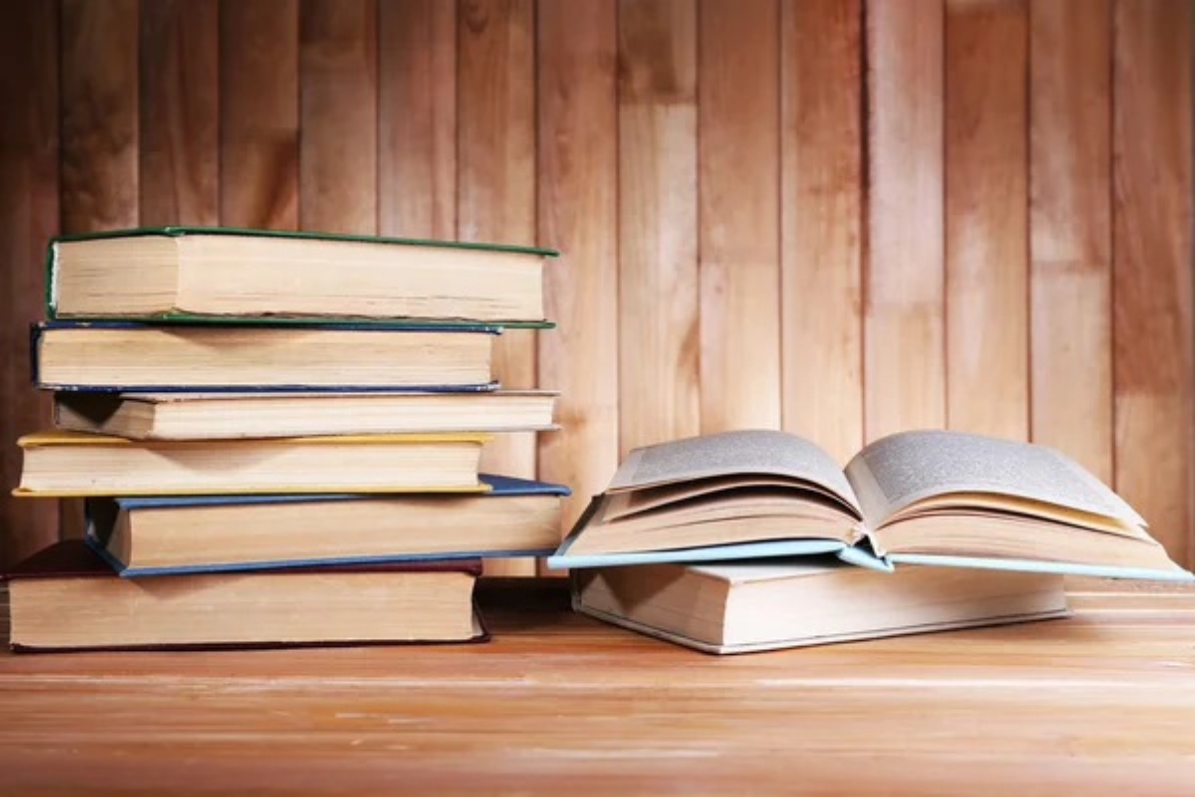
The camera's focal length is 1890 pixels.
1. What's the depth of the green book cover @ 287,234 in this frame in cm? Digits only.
78.7
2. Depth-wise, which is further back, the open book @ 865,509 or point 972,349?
point 972,349
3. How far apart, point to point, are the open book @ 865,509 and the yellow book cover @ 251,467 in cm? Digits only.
26.2
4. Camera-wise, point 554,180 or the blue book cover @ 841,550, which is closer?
blue book cover @ 841,550
